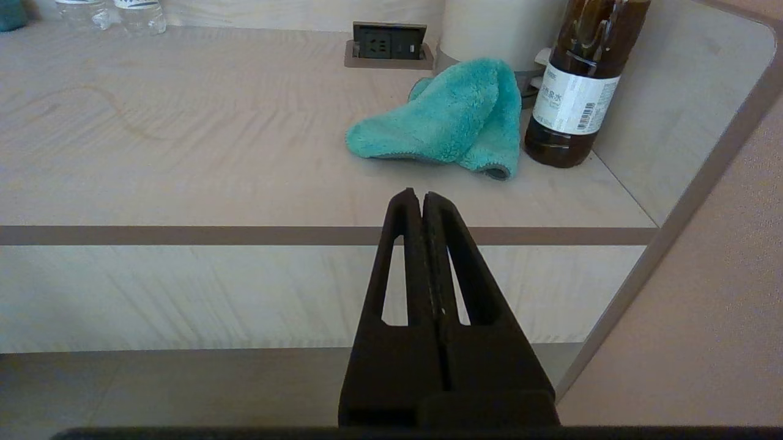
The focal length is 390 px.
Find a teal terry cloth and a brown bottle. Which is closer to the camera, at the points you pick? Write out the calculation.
Teal terry cloth: pixel (455, 124), depth ~ 35.9 cm
Brown bottle: pixel (602, 26), depth ~ 29.8 cm
Comparison: 29.8 < 35.9
Answer: brown bottle
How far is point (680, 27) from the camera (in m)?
0.29
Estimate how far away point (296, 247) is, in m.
0.31
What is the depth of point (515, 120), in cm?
38.7
